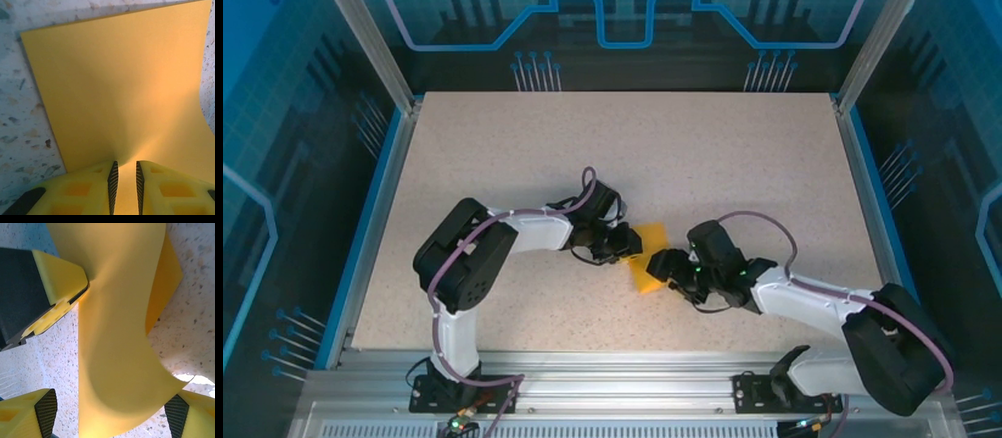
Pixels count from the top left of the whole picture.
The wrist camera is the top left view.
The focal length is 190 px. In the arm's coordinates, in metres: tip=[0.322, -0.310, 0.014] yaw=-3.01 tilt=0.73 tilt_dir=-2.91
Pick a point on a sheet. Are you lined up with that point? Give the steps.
Sheet: at (123, 82)
Going straight down, the gripper lands at: (122, 166)
Gap right in the image ~ 0.001 m
Gap up in the image ~ 0.044 m
Image right, in the arm's axes = (cos(yaw), sin(yaw)) = (cos(-3.01), sin(-3.01)) = (-0.991, -0.131)
Image up, in the arm's axes = (-sin(yaw), cos(yaw)) = (0.131, -0.991)
Move = gap right * image right + gap up * image up = 0.001 * (-0.991, -0.131) + 0.044 * (0.131, -0.991) = (0.005, -0.044) m
New position = tip + move = (0.322, -0.310) + (0.005, -0.044) = (0.327, -0.354) m
Length of the move = sqrt(0.005**2 + (-0.044)**2) = 0.044 m
Lined up (within 0.02 m)? 0.044 >= 0.02, so no
